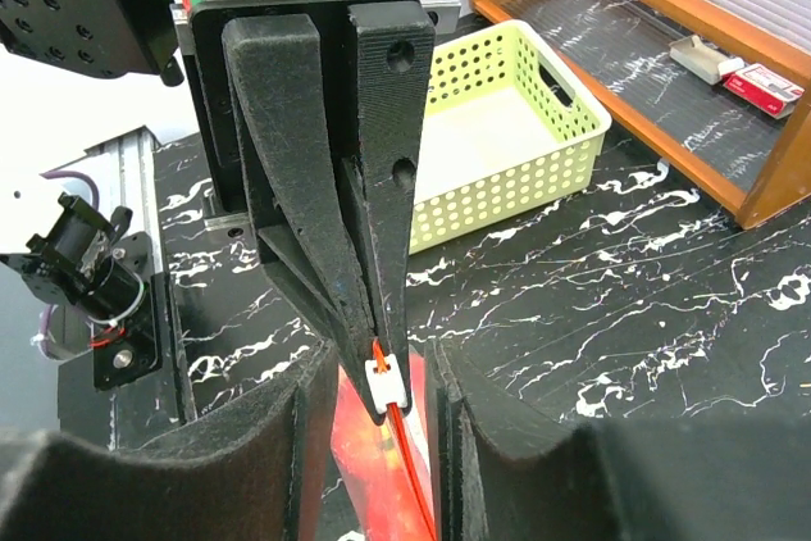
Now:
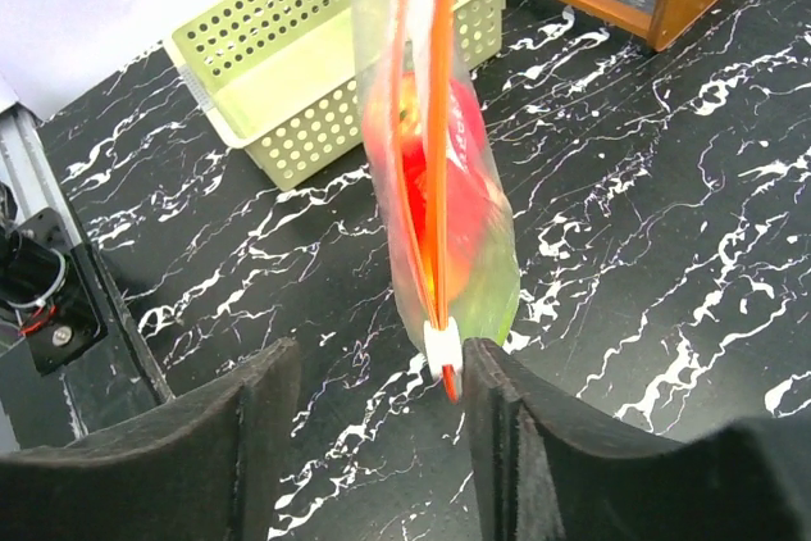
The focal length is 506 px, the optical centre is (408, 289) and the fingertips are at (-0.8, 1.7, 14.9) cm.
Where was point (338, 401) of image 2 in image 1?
[346, 503]
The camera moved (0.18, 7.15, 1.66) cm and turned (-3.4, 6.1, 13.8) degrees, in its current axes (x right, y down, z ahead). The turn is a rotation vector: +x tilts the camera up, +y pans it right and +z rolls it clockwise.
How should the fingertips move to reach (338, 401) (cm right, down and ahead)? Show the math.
Match in image 1: (346, 503)
Lens distortion: small
Corrected for the turn = (346, 503) rotated by (3.4, -6.1, -13.8) degrees = (342, 486)
Disparity in y = 486 − 401 = 85 px
Pixels from centre = 486 − 289 = 197 px
Depth = (focal length × move down − pixels from centre × move ahead) ÷ disparity = (506 × 7.15 − 197 × 1.66) ÷ 85 = (3617.9 − 327.02) ÷ 85 = 3290.88 ÷ 85 = 38.7 cm
Right of the camera = (x − centre x) × depth ÷ focal length = (338 − 408) × 38.7 ÷ 506 = -5.4 cm
Down from the camera = (y − centre y) × depth ÷ focal length = (401 − 289) × 38.7 ÷ 506 = 8.6 cm
From the fingertips = (right, down, depth) − fingertips = (-5.4, 8.6, 38.7) − (-0.8, 1.7, 14.9) = (-4.6, 6.9, 23.8) cm
Would closing now pinch that exact spot? no
